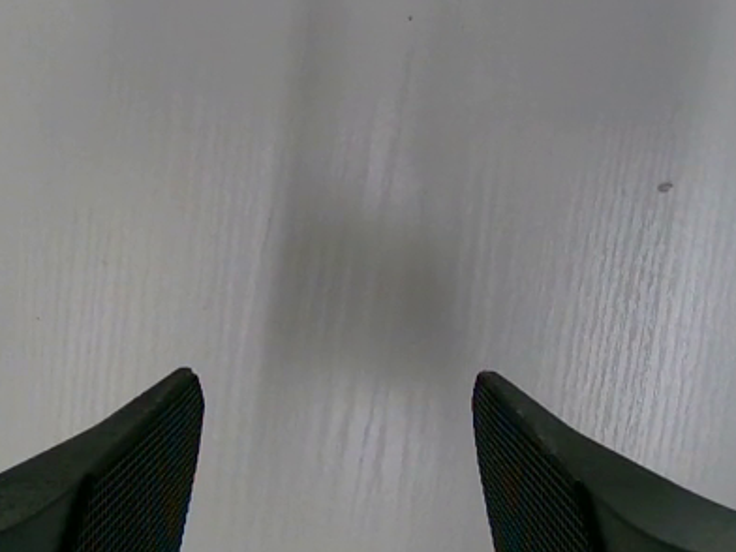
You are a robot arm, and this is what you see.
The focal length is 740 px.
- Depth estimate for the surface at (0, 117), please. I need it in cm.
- 22.1 cm
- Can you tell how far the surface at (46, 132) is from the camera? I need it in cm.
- 22.0 cm
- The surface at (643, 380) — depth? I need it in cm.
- 21.1 cm
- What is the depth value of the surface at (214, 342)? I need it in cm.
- 22.4 cm
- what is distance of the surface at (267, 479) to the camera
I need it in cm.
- 22.9 cm
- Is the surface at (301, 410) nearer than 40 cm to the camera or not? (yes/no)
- yes
